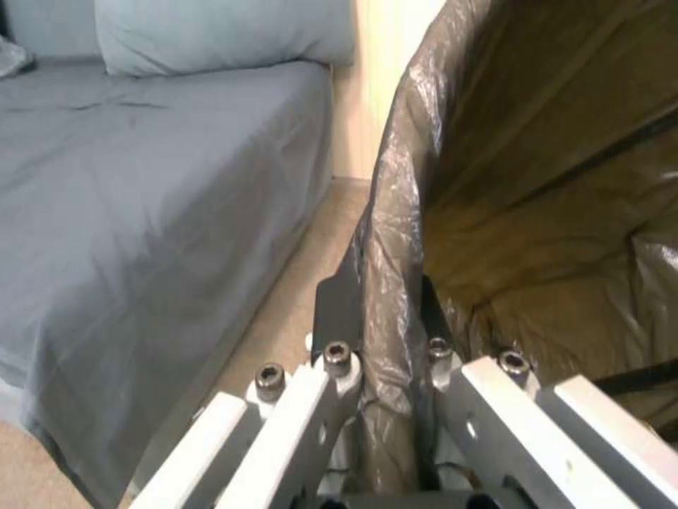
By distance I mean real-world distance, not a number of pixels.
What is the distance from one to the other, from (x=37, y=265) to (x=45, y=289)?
4.5 centimetres

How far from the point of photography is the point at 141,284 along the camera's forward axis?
0.40m

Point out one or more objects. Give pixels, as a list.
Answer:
- bin [396, 234]

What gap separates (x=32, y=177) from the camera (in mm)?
518

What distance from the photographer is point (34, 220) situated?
430 mm

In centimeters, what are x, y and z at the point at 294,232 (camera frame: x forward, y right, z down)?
(72.7, -9.3, -4.2)

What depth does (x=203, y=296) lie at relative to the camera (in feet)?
1.62

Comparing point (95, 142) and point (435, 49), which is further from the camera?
point (95, 142)

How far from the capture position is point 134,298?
390 millimetres

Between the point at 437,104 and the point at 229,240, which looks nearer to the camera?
the point at 437,104

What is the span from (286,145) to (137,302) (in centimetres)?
36.7

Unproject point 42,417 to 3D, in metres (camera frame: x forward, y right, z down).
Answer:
(0.318, -0.274, 0.109)

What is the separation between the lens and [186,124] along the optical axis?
60.7cm

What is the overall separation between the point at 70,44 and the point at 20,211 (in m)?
0.79

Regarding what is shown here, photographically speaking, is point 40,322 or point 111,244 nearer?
point 40,322

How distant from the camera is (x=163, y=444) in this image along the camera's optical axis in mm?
487

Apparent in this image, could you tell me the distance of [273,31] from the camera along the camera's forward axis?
2.499ft

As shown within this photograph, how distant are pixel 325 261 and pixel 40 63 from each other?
40.15 inches
